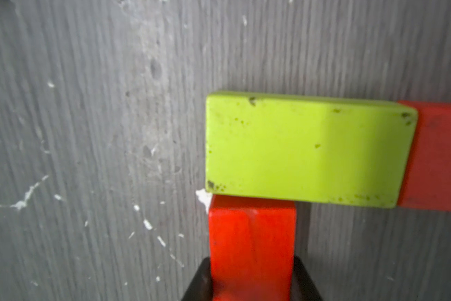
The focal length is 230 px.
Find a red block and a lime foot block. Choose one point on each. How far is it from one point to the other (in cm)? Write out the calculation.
Red block: at (251, 224), depth: about 7.2 cm
Lime foot block: at (297, 148), depth: about 6.7 cm
Gap in the image plane: about 2.6 cm
Depth gap = 7.2 - 6.7 = 0.5 cm
Straight-line distance = sqrt(gap in the image plane^2 + depth gap^2) = sqrt(2.6^2 + 0.5^2) = 2.6 cm
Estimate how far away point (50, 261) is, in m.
0.104
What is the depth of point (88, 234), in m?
0.098
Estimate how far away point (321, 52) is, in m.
0.074
